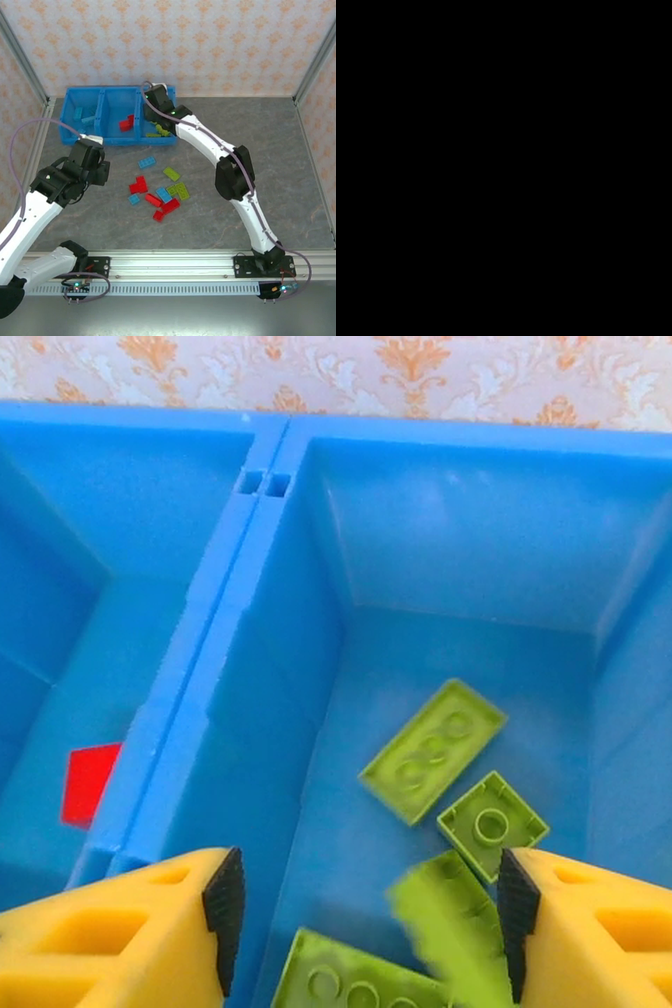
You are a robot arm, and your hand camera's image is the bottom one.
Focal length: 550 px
> left or right to line up w/ the tray at column 266, row 504? Return JSON.
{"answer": "left"}
> Which way, and how far, should the hand shift sideways to be centered on the blurry green brick at column 454, row 931? I need it in meters. Return JSON. Positive means right.
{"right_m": 0.030}
> Estimate how far from the lens the tray at column 266, row 504 is. I need it in meters. Return JSON.
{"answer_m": 0.191}
